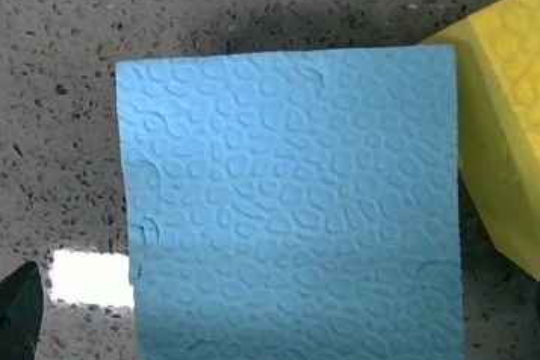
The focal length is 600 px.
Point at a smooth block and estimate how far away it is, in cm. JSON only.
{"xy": [291, 177], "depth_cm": 10.2}
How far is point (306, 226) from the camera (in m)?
0.102
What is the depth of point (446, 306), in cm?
10.0
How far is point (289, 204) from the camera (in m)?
0.102
